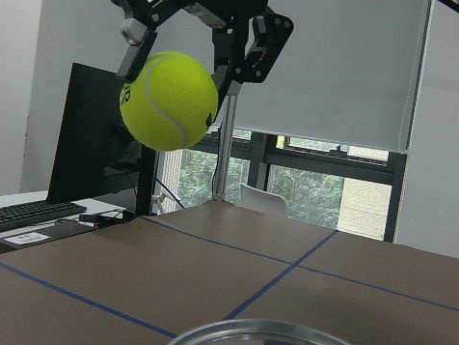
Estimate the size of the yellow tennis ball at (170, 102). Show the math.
Real size: about 6.9 cm
Edges: (137, 140), (203, 66)
Apparent size = sqrt((203 - 137)^2 + (140 - 66)^2) = 99 px
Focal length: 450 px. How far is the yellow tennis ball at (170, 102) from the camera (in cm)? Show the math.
Distance from the camera = focal length * real size / apparent size = 450 * 6.9 / 99 = 31.4 cm
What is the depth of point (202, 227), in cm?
108.6
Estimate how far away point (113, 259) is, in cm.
79.5
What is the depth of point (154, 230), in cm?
100.2
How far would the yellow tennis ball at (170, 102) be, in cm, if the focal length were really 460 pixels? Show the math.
Distance from the camera = focal length * real size / apparent size = 460 * 6.9 / 99 = 32.1 cm
